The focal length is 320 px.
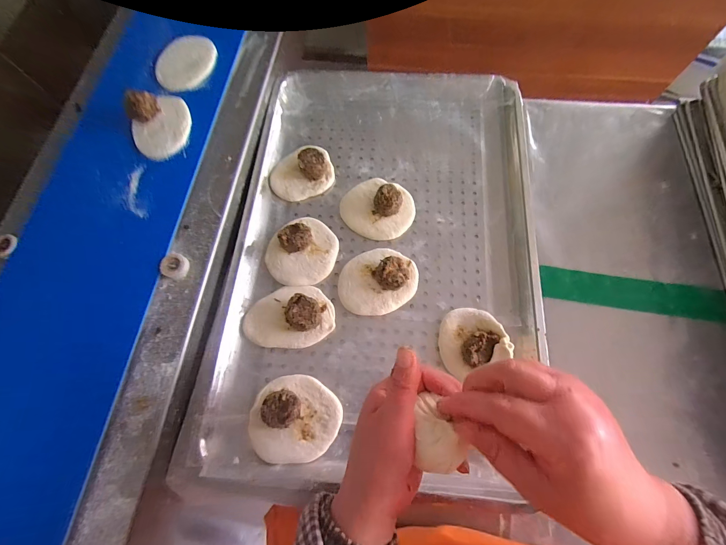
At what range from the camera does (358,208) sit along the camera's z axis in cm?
46.3

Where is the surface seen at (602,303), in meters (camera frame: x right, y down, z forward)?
(0.307, 0.040, 0.416)

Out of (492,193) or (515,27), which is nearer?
(492,193)

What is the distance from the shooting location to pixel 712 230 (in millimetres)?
432

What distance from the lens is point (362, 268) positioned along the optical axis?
43.4cm

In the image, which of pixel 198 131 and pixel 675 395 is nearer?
pixel 675 395

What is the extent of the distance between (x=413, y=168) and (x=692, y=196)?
39.4cm

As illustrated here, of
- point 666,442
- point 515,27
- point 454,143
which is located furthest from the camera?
point 515,27

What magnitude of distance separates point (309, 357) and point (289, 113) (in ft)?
1.289

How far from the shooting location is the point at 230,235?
0.446 meters

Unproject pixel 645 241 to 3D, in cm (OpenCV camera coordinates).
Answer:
(38.3, -4.2, 43.9)

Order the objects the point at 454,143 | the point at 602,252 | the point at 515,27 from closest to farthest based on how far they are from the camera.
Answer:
the point at 602,252, the point at 454,143, the point at 515,27

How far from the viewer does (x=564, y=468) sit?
0.172 metres

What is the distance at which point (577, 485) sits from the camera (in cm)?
17.0

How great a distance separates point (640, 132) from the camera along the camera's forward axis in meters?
0.496

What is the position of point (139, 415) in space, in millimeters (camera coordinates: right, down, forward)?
(-242, 155, 351)

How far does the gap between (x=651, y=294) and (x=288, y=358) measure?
1.531 feet

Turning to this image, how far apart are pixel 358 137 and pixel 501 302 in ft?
1.077

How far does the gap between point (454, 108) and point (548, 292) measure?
1.060 ft

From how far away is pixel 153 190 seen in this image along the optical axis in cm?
44.9

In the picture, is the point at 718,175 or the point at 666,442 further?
the point at 718,175

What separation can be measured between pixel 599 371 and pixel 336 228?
37.4 centimetres

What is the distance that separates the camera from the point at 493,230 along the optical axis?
44.4cm
